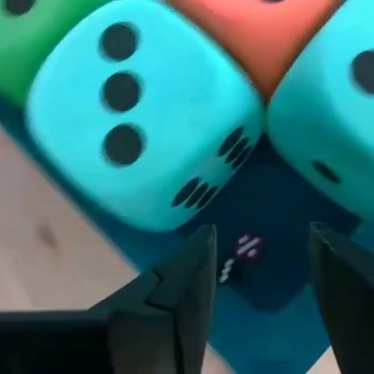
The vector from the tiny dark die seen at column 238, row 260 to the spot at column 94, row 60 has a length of 12.3 centimetres.
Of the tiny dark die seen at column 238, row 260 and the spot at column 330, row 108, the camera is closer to the spot at column 330, row 108.
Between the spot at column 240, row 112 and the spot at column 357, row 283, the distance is 8.5 centimetres.
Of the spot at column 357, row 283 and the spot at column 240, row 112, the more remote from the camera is the spot at column 240, row 112.
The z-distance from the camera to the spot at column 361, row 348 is 6.7 centimetres.
